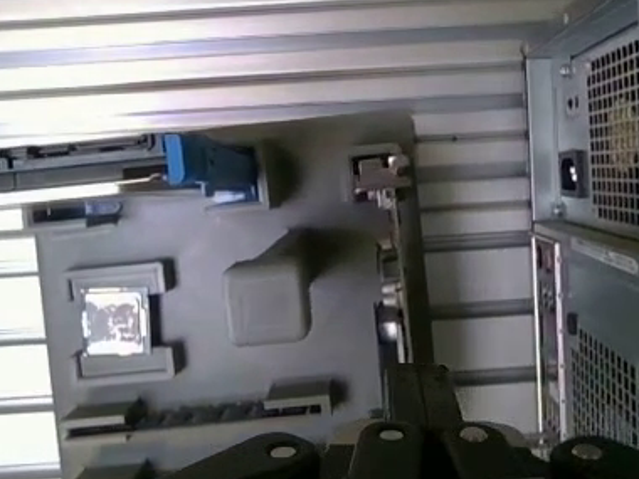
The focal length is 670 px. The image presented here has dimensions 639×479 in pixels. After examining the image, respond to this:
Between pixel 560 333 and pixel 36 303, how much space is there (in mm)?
289

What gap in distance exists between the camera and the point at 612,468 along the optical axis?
102mm

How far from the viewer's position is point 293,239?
12.91 inches

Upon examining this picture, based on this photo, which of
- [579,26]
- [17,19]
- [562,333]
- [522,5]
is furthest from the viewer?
[17,19]

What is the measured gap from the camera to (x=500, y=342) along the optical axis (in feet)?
1.248

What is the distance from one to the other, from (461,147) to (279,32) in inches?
4.79

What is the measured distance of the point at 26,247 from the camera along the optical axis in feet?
1.291

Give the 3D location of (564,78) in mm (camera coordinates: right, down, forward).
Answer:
(127, -84, 331)

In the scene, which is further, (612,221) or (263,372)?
(263,372)

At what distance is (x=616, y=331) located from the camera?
252 mm

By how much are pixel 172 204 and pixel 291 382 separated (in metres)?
0.120

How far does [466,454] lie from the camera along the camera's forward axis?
0.109m

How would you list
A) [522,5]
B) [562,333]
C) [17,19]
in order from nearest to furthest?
1. [562,333]
2. [522,5]
3. [17,19]

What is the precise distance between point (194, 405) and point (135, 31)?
21.5cm

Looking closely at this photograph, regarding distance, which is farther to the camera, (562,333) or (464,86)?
(464,86)

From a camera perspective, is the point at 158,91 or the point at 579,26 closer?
the point at 579,26

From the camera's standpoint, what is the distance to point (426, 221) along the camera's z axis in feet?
1.234

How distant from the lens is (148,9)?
375 mm

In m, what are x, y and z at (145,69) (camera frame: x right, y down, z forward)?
(-0.099, -0.097, 0.379)

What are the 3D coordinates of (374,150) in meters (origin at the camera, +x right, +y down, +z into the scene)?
(0.028, -0.045, 0.330)

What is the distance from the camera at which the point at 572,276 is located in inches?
11.76

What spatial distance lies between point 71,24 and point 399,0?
0.187 meters

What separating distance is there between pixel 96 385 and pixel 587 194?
0.280 m
